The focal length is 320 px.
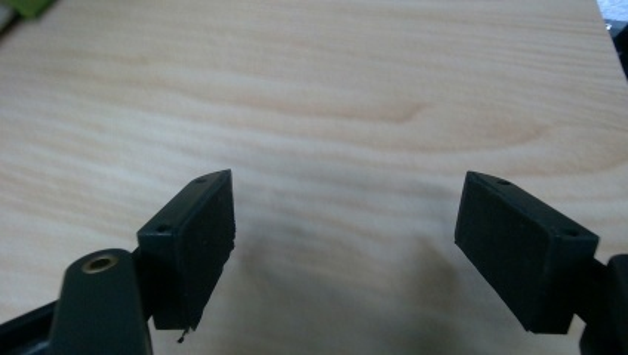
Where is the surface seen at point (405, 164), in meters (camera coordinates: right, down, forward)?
(0.037, -0.005, 0.127)

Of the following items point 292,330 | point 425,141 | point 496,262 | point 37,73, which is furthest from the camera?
point 37,73

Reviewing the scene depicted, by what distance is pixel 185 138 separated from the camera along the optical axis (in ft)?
0.440

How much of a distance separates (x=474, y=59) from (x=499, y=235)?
113 mm

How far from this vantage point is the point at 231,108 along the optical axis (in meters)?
0.142

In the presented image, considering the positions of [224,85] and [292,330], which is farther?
[224,85]

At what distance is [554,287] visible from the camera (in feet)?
0.212

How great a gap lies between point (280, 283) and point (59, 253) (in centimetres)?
7.8

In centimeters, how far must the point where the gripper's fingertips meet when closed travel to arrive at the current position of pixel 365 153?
2.8

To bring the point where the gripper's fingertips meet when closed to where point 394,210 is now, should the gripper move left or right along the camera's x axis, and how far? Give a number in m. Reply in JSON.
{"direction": "right", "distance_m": 0.021}

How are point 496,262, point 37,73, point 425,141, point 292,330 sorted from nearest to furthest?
point 496,262 < point 292,330 < point 425,141 < point 37,73

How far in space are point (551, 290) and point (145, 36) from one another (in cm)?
19.6

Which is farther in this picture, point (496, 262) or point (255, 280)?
point (255, 280)

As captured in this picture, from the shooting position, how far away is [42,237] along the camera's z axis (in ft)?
0.372

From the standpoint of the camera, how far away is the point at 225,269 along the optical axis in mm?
108

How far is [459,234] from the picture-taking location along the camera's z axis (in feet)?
0.358

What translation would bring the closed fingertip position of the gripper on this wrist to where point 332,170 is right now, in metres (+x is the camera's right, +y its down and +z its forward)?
(-0.001, -0.011, 0.014)

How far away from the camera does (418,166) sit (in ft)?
0.416

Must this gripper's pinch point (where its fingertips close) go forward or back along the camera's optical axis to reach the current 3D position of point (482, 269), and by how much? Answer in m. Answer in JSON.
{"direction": "back", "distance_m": 0.028}

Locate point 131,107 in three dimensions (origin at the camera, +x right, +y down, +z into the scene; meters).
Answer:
(-0.081, -0.032, 0.143)

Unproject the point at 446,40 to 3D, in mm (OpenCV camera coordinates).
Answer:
(69, -71, 164)

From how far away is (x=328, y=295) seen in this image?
0.103m

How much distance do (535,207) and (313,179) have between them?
73 millimetres

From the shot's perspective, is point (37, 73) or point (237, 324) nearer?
point (237, 324)

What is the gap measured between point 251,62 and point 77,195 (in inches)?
3.68

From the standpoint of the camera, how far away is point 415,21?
172 millimetres
